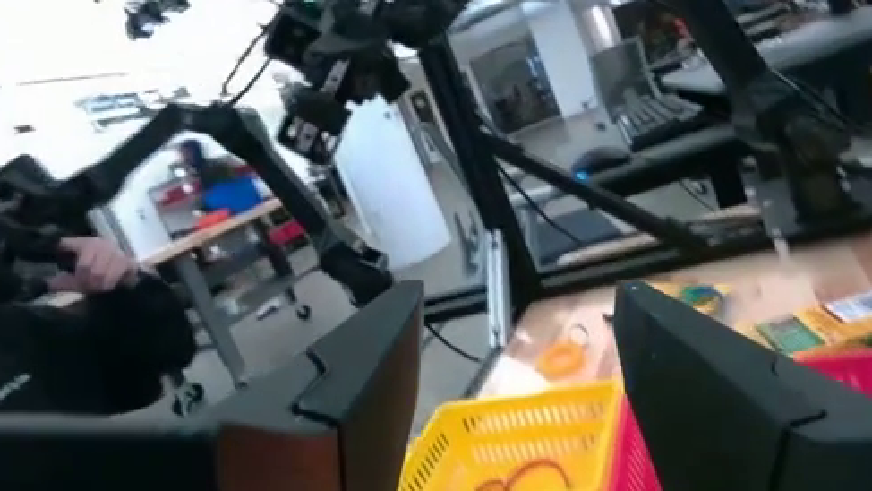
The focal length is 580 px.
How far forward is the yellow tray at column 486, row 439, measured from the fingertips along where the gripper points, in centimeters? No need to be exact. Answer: 26
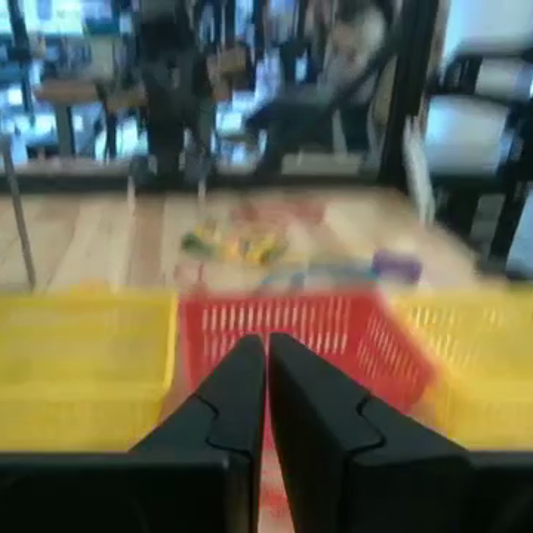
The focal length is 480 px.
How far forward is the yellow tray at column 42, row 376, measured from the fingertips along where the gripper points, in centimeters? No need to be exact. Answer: 21
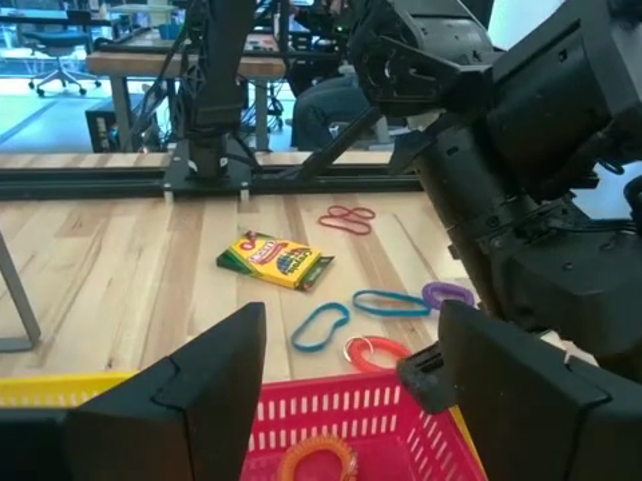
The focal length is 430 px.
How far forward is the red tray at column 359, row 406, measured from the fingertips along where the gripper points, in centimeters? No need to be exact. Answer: 14
